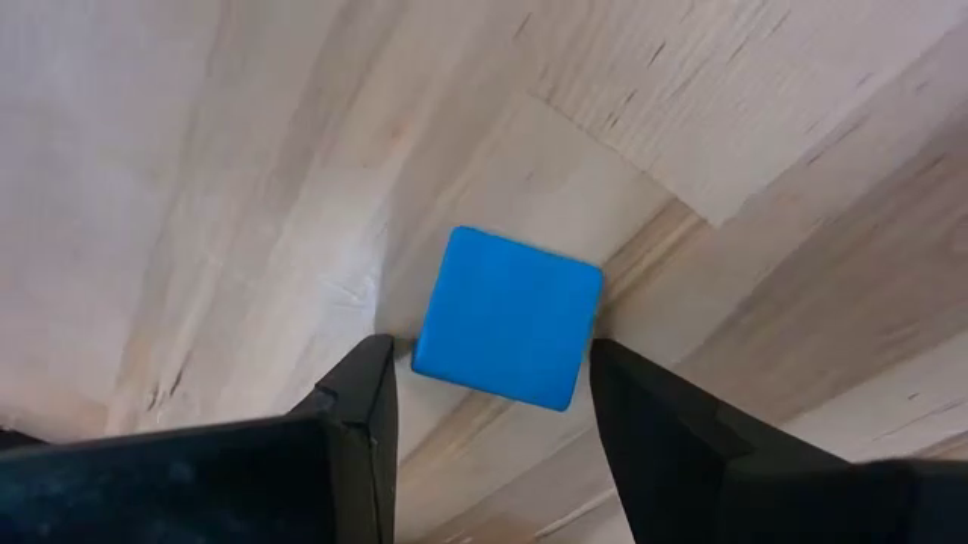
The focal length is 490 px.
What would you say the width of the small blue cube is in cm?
3.1 cm.
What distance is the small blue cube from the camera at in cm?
9.3 cm.
